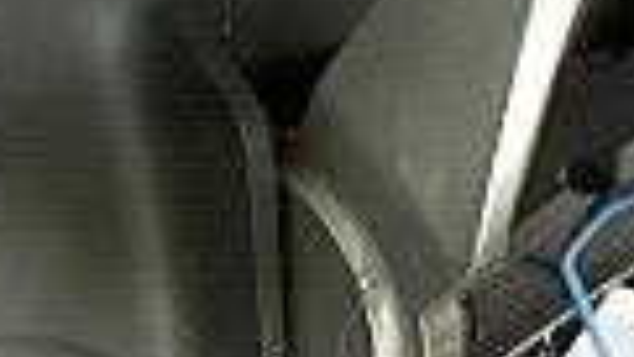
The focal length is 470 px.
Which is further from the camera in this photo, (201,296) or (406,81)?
(201,296)

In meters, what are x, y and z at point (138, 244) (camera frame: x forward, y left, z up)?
(0.174, 0.069, -0.025)

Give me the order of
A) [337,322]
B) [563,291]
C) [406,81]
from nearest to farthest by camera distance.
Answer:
1. [406,81]
2. [337,322]
3. [563,291]

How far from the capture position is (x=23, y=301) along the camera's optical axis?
0.154 meters

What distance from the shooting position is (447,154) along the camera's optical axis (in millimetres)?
126

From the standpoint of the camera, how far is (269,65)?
230mm

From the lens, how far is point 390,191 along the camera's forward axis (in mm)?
139

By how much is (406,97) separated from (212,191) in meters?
0.073

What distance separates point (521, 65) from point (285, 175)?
8.0 cm

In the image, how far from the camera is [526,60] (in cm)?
11.3

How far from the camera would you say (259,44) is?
225mm

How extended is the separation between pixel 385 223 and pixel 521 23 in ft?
0.202

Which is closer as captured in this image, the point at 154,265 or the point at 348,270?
the point at 348,270

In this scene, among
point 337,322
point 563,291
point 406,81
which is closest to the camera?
point 406,81

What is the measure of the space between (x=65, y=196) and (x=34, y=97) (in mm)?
35

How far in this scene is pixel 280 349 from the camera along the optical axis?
7.26 inches

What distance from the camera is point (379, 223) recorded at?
14.4 centimetres

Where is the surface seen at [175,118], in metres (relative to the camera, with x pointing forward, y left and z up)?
(0.161, 0.049, 0.021)

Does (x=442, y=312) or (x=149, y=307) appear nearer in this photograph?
(x=442, y=312)

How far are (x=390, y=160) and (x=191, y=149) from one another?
6.9 centimetres

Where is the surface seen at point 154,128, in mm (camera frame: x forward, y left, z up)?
(164, 58, 18)

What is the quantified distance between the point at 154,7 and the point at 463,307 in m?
0.141

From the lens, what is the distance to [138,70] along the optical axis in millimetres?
160
